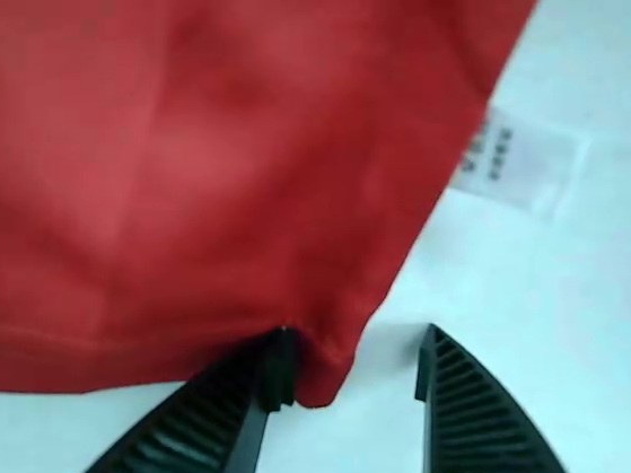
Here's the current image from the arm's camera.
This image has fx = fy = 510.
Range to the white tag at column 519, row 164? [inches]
4
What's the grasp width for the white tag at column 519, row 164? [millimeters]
17
